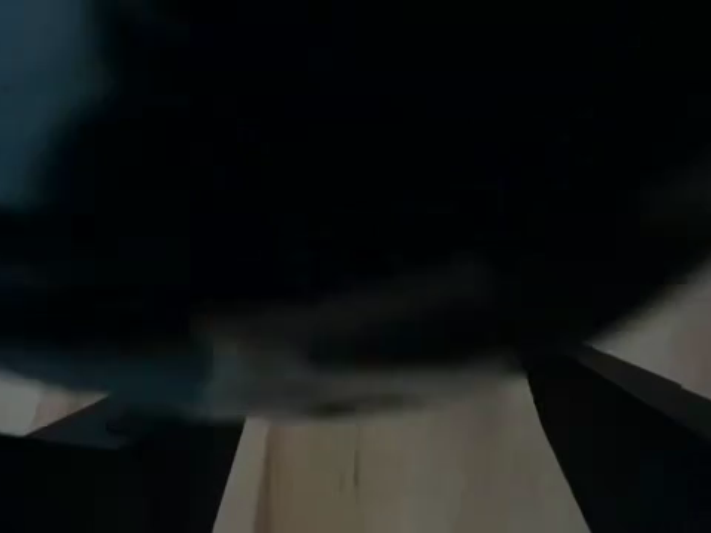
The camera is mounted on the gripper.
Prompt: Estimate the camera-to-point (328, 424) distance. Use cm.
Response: approximately 16.2 centimetres

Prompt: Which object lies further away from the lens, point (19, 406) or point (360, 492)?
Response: point (19, 406)

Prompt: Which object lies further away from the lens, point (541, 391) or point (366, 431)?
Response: point (366, 431)

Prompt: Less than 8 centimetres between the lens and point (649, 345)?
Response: no

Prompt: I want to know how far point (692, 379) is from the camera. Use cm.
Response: approximately 14.5 centimetres

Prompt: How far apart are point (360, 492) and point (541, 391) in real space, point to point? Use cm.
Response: approximately 8.0 centimetres

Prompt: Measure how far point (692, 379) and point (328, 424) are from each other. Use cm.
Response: approximately 11.6 centimetres

